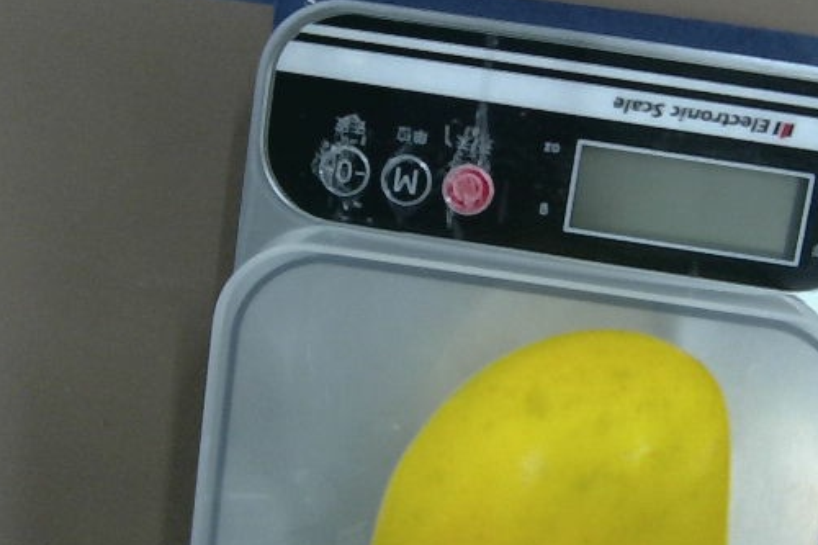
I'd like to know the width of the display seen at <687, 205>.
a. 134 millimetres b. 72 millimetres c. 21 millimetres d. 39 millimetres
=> c. 21 millimetres
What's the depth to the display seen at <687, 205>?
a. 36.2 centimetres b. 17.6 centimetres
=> b. 17.6 centimetres
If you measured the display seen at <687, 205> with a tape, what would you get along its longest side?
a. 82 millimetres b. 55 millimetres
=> b. 55 millimetres
